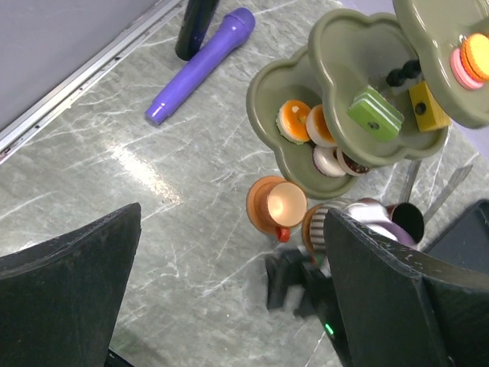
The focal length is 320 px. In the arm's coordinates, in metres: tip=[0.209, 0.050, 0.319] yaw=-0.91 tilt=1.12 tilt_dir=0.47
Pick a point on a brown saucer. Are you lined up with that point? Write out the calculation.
Brown saucer: pixel (260, 225)
Spot straight below the gripper: (158, 230)
Error right in the image ≈ 0.148 m
Error up in the image ≈ 0.010 m
Image right, in the arm's axes = (cos(yaw), sin(yaw)) = (cos(-0.91), sin(-0.91)) = (0.614, -0.790)
Image up, in the arm's axes = (-sin(yaw), cos(yaw)) = (0.790, 0.614)
Move = error right · image right + error up · image up = 0.148 · (0.614, -0.790) + 0.010 · (0.790, 0.614) = (0.099, -0.111) m
Target = tip + move = (0.209, 0.050) + (0.099, -0.111) = (0.308, -0.061) m
Distance to move = √(0.099² + (-0.111)²) = 0.149 m
Lined up (within 0.02 m)? 0.149 ≥ 0.02, so no
